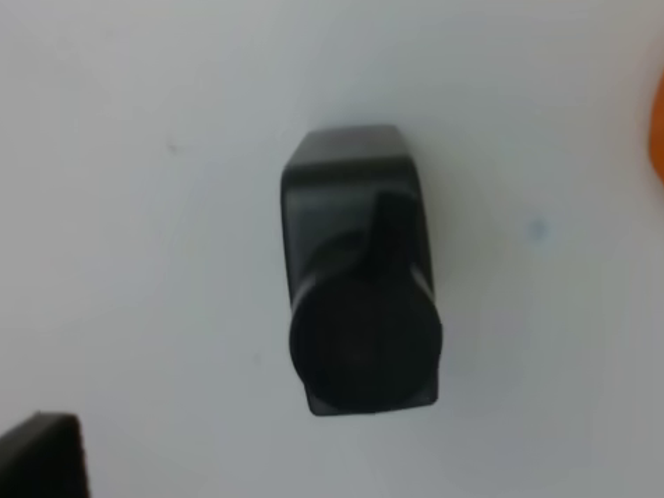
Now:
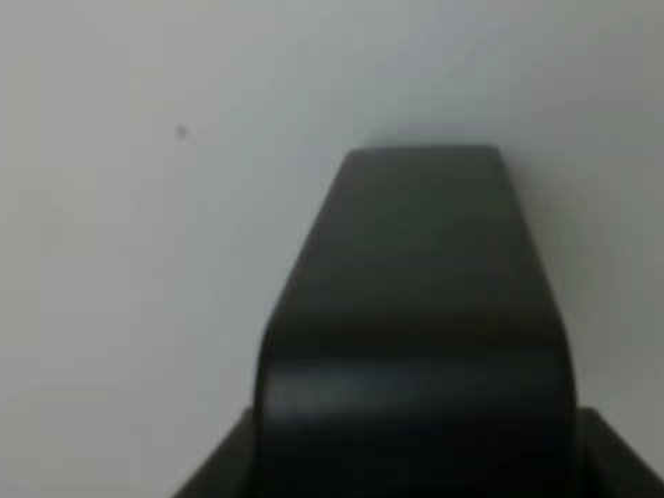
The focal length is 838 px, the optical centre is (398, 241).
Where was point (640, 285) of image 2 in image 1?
[458, 239]
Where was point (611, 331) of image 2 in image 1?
[443, 270]
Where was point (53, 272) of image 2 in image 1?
[76, 247]
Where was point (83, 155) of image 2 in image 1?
[101, 166]
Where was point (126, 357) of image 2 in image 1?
[124, 305]
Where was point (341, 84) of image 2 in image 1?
[269, 117]
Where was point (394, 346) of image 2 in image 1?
[313, 208]
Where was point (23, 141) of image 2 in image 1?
[61, 158]
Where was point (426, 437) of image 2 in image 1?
[329, 245]
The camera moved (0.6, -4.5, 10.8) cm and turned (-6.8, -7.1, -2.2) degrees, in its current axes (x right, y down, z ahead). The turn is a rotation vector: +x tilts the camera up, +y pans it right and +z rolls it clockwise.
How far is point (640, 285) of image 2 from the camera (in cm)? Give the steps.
Same point in image 1: (458, 239)
Lens distortion: small
Without the rotation = (458, 239) rotated by (6.8, 7.1, 2.2) degrees = (567, 142)
Parallax in y = 142 - 285 = -143 px
Pixels from centre = 142 - 241 = -99 px
Depth = (focal length · move down - pixels from centre · move ahead) / parallax = (838 · (-4.5) - (-99) · 10.8) / (-143) = (-3771 - (-1069.2)) / (-143) = -2701.8 / (-143) = 18.9 cm
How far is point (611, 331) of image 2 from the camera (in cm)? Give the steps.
Same point in image 1: (443, 270)
Lens distortion: small
Without the rotation = (443, 270) rotated by (6.8, 7.1, 2.2) degrees = (550, 174)
Parallax in y = 174 - 331 = -157 px
Pixels from centre = 174 - 241 = -67 px
Depth = (focal length · move down - pixels from centre · move ahead) / parallax = (838 · (-4.5) - (-67) · 10.8) / (-157) = (-3771 - (-723.6)) / (-157) = -3047.4 / (-157) = 19.4 cm
